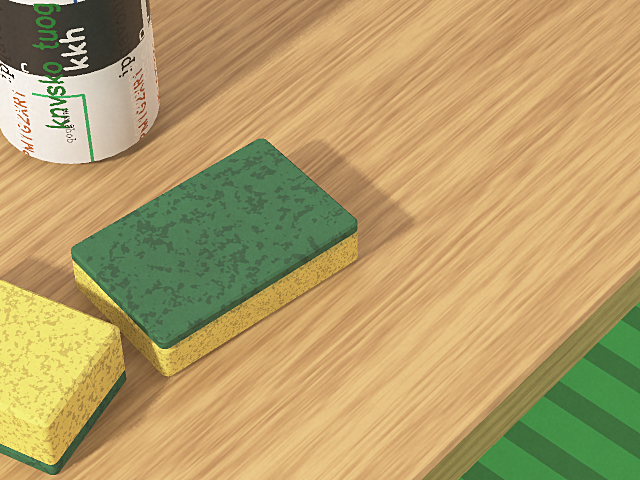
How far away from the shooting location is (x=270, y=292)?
0.824m

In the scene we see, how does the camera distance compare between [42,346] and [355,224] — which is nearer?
[42,346]

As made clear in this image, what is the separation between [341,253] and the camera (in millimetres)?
842

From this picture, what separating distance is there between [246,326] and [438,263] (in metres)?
0.089

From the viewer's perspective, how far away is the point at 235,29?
0.954 m

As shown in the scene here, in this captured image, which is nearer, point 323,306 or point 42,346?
point 42,346

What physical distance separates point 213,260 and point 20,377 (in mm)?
99

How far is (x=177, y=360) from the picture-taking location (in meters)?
0.809

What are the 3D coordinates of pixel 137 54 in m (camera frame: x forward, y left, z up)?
(0.863, 0.079, 0.080)

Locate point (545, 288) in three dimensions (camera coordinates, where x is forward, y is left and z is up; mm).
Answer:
(843, -95, -20)

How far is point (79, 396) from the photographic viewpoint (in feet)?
2.543

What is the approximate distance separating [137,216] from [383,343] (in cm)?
11.6

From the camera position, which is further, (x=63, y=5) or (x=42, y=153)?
(x=42, y=153)

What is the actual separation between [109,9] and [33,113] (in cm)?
6.6

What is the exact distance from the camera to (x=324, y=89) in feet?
3.036

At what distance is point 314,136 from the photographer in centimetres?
90.5

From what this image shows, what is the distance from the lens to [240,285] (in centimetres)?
81.4

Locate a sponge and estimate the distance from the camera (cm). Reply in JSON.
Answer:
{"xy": [214, 255], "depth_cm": 82.5}
